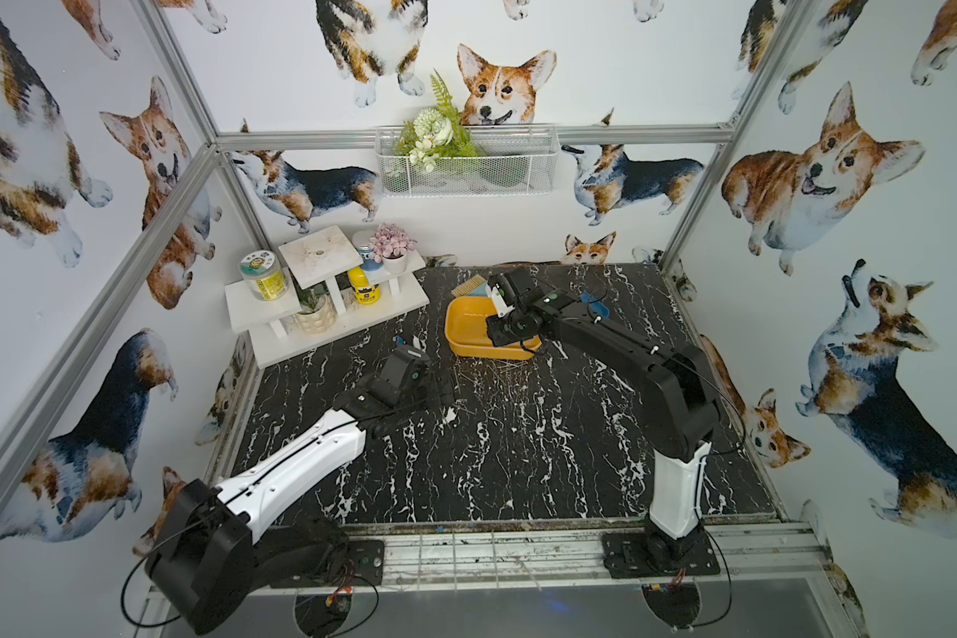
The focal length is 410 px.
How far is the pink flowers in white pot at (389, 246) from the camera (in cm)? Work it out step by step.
Opposite edges: (372, 236), (406, 257)
Real span ~ 9.4 cm
Span in pixels = sqrt((406 - 372)**2 + (257 - 236)**2) = 40 px
Distance from the camera = focal length * real span / span in pixels = 410 * 9.4 / 40 = 96.3 cm
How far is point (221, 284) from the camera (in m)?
0.985
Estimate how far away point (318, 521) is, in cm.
67.0
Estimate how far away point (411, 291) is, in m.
1.169
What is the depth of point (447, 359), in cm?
104.1
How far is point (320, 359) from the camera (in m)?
1.044
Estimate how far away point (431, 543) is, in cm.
78.4
